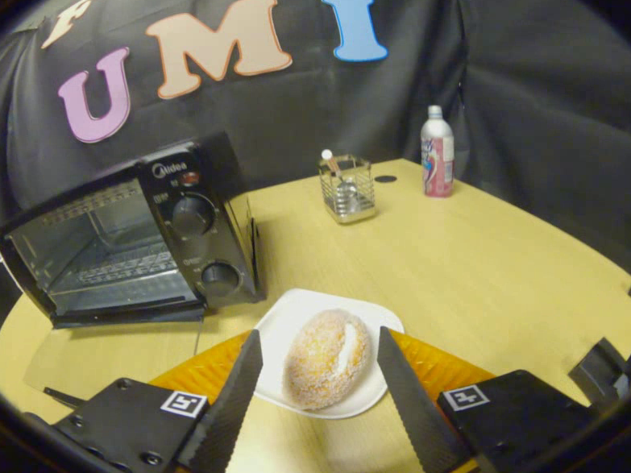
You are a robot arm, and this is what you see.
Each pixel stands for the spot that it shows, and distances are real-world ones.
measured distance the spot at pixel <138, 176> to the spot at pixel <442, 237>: 37.7 centimetres.
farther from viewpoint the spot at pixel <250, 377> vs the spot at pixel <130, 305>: The spot at pixel <130, 305>.
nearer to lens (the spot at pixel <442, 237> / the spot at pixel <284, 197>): The spot at pixel <442, 237>.
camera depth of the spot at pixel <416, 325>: 22.7 centimetres.
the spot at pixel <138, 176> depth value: 17.8 centimetres.
